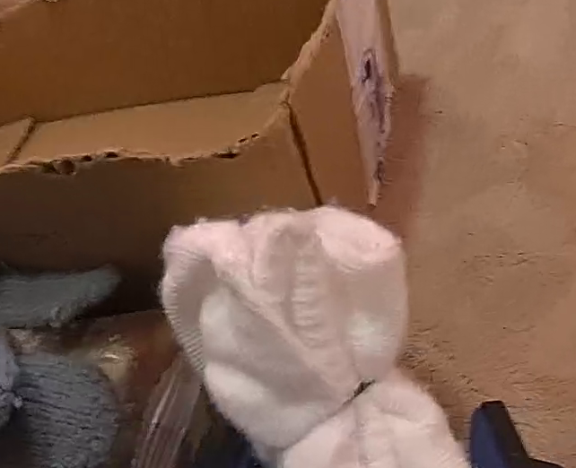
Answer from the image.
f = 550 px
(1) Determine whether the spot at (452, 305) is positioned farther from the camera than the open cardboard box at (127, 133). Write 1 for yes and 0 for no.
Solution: 0
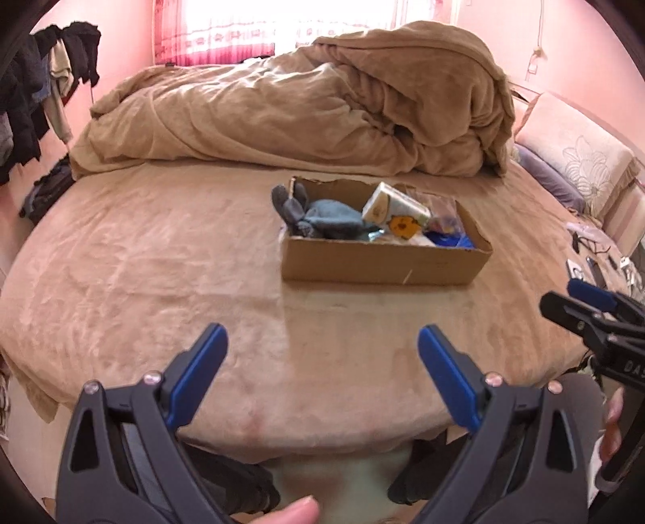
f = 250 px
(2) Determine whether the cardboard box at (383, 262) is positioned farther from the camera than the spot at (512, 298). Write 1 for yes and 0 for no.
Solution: 0
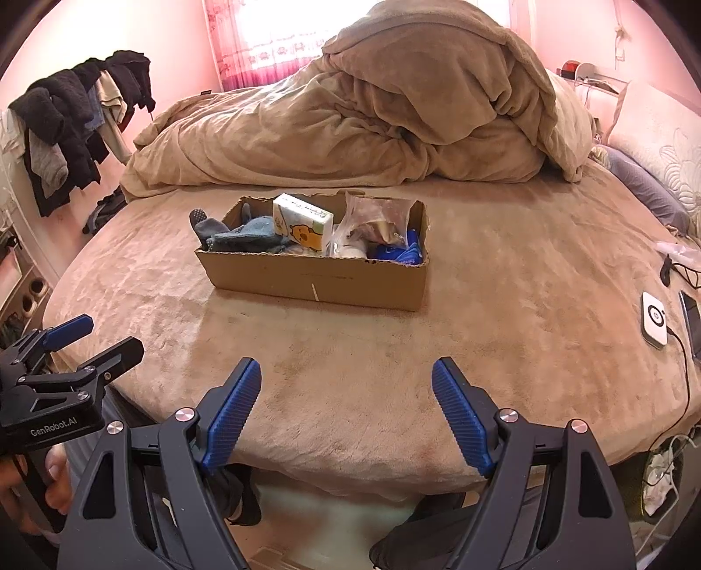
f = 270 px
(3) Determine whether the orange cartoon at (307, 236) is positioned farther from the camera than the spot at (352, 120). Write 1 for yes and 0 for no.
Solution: 0
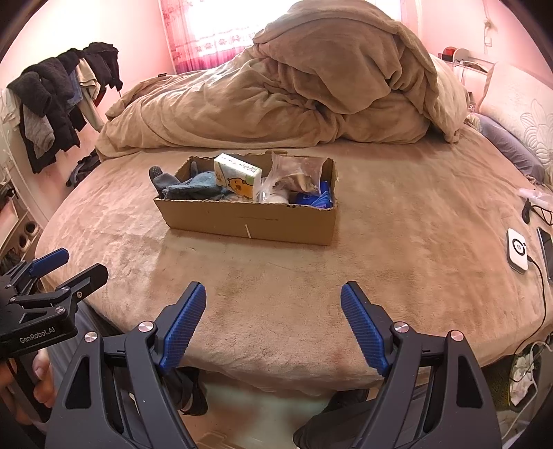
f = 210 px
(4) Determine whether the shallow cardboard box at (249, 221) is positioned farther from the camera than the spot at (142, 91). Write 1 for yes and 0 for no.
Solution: 0
